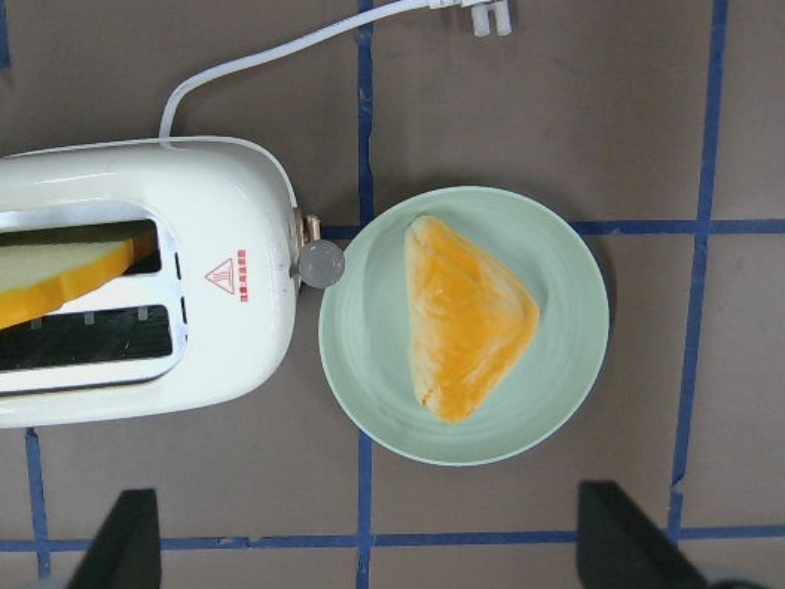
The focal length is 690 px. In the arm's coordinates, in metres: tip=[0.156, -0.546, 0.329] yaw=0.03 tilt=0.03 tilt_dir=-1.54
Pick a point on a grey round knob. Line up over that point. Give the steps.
Grey round knob: pixel (320, 265)
Going straight down, the gripper lands at: (330, 277)
Offset right in the image ≈ -0.007 m
Offset up in the image ≈ 0.028 m
Image right, in the arm's axes = (cos(yaw), sin(yaw)) = (cos(0.03), sin(0.03)) = (1.000, 0.030)
Image up, in the arm's axes = (-sin(yaw), cos(yaw)) = (-0.030, 1.000)
Move = offset right × image right + offset up × image up = -0.007 × (1.000, 0.030) + 0.028 × (-0.030, 1.000) = (-0.008, 0.028) m
New position = tip + move = (0.156, -0.546) + (-0.008, 0.028) = (0.148, -0.518) m
Length of the move = √((-0.008)² + 0.028²) = 0.029 m
Lined up before the move (within 0.02 m)? 0.029 ≥ 0.02, so no
